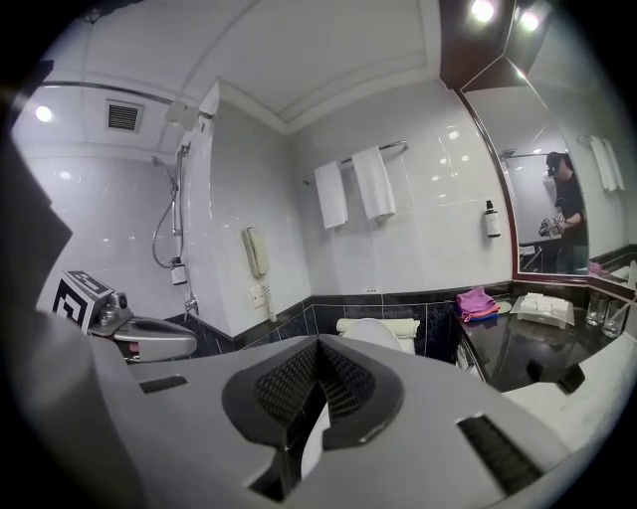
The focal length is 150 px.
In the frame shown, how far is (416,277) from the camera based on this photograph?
0.670 meters

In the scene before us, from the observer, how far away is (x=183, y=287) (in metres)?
0.813

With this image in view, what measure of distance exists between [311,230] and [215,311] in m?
0.687

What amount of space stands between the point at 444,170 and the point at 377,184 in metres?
0.351

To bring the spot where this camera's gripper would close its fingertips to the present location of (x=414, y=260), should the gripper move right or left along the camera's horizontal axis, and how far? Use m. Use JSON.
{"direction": "right", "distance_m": 0.471}

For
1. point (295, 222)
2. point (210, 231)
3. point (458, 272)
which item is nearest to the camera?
point (210, 231)

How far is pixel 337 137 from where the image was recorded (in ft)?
2.538

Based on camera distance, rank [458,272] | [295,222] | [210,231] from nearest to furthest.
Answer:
[210,231], [458,272], [295,222]

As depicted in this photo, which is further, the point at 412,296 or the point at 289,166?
the point at 289,166

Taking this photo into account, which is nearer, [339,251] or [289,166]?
[339,251]

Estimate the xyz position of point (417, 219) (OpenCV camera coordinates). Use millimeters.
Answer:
(470, -187, 639)

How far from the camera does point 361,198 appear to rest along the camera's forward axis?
2.495 feet

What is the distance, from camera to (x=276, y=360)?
0.225 ft

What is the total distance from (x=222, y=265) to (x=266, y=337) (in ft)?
1.261

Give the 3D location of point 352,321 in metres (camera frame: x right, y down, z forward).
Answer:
(0.188, 0.361, 0.806)

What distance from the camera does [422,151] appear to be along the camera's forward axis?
0.571m

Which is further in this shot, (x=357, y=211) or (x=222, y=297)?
(x=357, y=211)

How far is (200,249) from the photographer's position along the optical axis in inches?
22.41

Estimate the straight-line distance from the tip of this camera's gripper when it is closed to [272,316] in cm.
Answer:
60.3

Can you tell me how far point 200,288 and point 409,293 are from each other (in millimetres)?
1050

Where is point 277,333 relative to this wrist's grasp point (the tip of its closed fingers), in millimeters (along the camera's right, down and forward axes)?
(-208, 330, 596)

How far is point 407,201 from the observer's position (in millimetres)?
650

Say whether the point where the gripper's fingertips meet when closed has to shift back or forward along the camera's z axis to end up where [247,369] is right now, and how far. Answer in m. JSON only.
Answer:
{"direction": "back", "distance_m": 0.052}

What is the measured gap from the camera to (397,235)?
69.6 cm

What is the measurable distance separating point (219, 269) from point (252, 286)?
164mm

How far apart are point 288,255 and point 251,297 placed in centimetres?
32.7

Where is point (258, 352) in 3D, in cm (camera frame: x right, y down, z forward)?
(-3.6, 5.6, 7.7)
